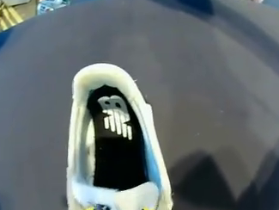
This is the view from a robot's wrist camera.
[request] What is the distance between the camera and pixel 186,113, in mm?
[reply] Estimated at 248 millimetres.
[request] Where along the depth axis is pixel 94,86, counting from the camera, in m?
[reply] About 0.148 metres.
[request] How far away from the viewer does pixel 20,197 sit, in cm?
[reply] Around 19.7 centimetres.
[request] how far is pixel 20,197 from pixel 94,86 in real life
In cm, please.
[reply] Somewhere around 20.4 centimetres.
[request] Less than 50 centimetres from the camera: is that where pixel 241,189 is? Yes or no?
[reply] yes
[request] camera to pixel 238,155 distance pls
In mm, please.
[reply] Looks like 232 millimetres.
